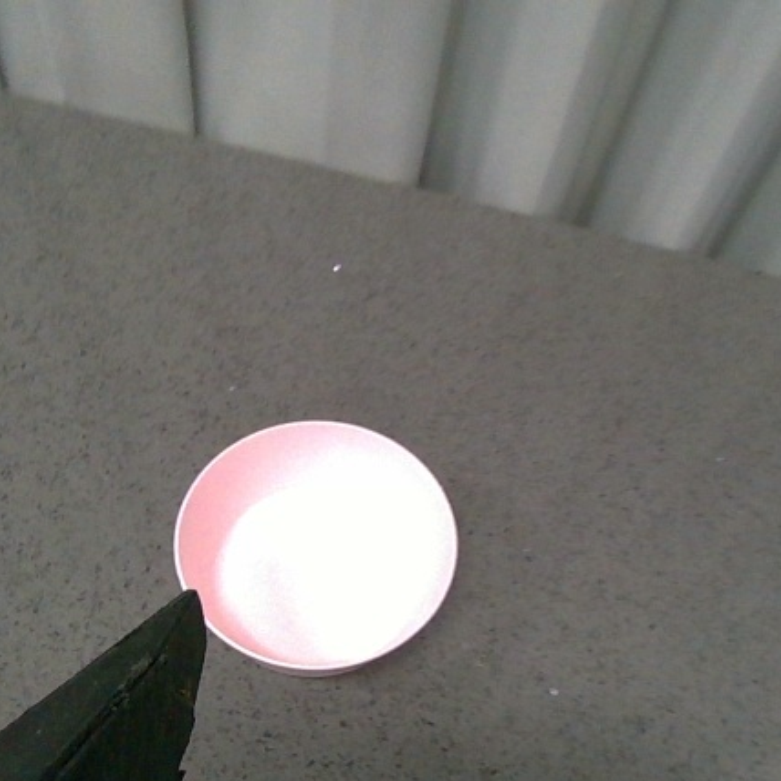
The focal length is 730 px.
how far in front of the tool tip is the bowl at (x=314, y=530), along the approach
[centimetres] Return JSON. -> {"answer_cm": 22.0}
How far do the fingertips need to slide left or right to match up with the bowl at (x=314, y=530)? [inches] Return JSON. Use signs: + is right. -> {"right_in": -2.7}
